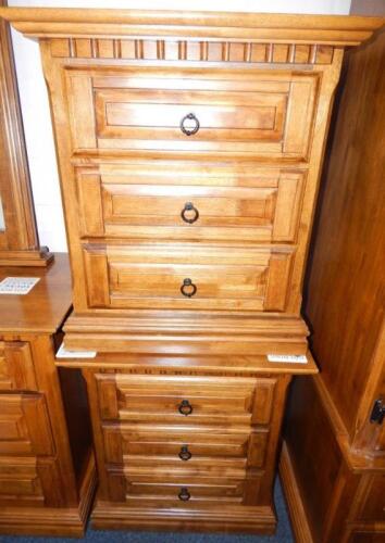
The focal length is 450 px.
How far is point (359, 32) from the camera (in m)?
0.82
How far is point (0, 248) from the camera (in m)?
1.29
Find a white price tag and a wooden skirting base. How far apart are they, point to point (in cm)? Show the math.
White price tag: pixel (74, 353), depth ≈ 104.8 cm
Wooden skirting base: pixel (185, 519), depth ≈ 131.2 cm
Offset across the image ≈ 58.6 cm
Depth offset = 131.2 - 104.8 = 26.4 cm
Distance = √(offset across the image² + depth offset²) = √(58.6² + 26.4²) = 64.3 cm
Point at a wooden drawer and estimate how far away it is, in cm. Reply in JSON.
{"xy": [207, 99], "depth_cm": 88.4}
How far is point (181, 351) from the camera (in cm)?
105.0
